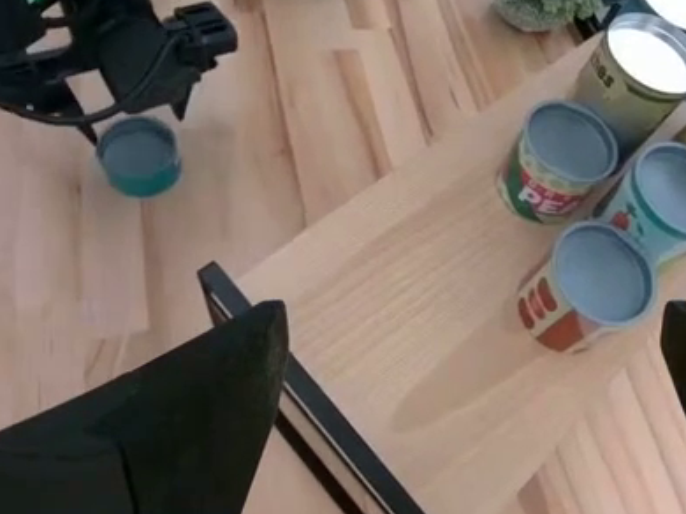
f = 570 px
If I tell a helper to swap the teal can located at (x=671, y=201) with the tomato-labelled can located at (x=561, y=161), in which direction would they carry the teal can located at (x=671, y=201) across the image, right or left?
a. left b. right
a
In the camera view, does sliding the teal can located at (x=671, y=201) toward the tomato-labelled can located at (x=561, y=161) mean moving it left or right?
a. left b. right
a
